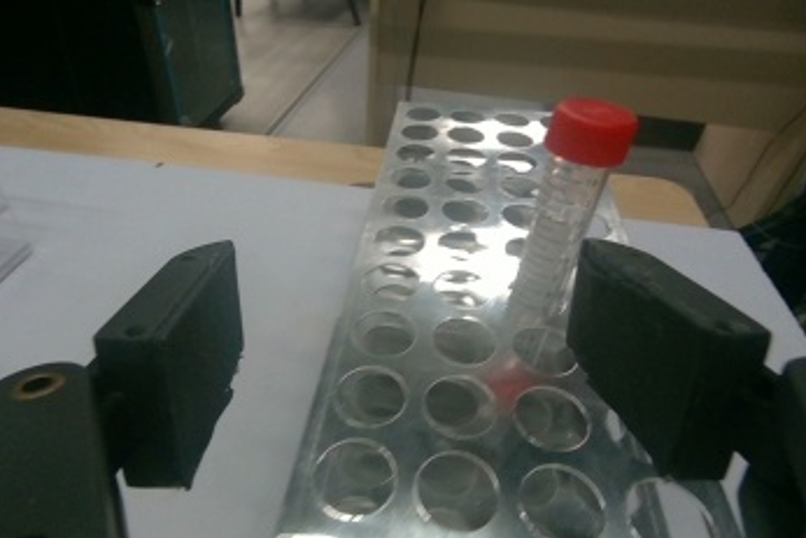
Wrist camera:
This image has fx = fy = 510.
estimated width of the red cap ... 0.8 inches.
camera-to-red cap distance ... 4.9 inches.
